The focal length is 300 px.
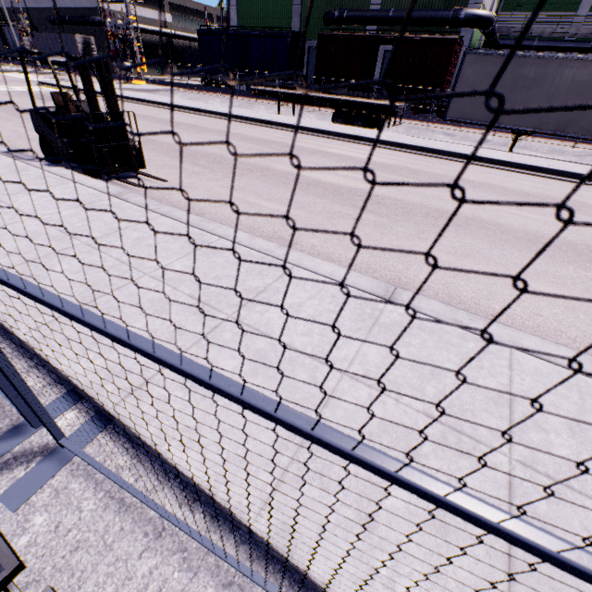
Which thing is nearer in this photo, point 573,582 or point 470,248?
point 573,582

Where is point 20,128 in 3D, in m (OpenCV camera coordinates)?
(-9.77, -5.96, 10.51)

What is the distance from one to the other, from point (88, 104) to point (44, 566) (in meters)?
7.54

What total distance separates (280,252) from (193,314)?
1.56m

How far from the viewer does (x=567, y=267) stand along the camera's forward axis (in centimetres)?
501

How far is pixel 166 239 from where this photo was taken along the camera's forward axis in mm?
4160

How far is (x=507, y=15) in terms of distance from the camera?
30.5 metres

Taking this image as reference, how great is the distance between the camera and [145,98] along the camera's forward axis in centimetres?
1934

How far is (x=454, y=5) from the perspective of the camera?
23.5 meters

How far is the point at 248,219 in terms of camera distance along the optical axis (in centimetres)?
559

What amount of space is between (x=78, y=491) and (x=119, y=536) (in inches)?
15.9

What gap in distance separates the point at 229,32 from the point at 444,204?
107 ft

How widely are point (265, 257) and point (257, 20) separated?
39.9m

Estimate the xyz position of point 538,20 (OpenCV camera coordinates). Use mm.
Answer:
(26083, -29561, 31797)

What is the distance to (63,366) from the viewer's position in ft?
7.66

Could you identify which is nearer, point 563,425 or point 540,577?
point 540,577

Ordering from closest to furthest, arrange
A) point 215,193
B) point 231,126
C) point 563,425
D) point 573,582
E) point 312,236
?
point 573,582 → point 563,425 → point 312,236 → point 215,193 → point 231,126

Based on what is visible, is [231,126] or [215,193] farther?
[231,126]

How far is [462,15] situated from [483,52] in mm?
14515

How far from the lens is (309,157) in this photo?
10281 millimetres

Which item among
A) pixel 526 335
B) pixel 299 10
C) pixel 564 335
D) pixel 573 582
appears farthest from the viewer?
pixel 299 10

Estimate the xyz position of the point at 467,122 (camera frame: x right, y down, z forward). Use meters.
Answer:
(8.45, -8.54, 14.57)

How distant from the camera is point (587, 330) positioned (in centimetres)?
366
